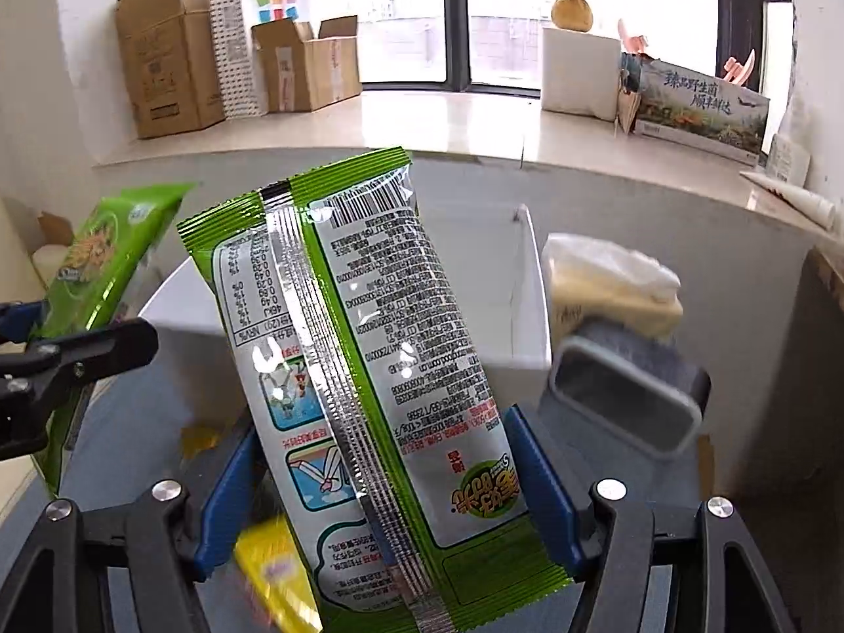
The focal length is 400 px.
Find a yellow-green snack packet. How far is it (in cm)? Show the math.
Location: (362, 376)
Edge pixels: (262, 446), (481, 366)
Span in pixels = √((481 − 262)² + (446 − 366)²) = 233 px
Actual span ≈ 6.0 cm
Depth = focal length × actual span / span in pixels = 400 × 6.0 / 233 = 10.3 cm
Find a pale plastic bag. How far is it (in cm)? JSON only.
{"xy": [588, 275], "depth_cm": 32.5}
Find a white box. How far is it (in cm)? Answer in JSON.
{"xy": [581, 65], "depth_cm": 61.8}
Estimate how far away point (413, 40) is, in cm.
88.2
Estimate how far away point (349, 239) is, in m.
0.111
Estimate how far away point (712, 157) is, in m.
0.530
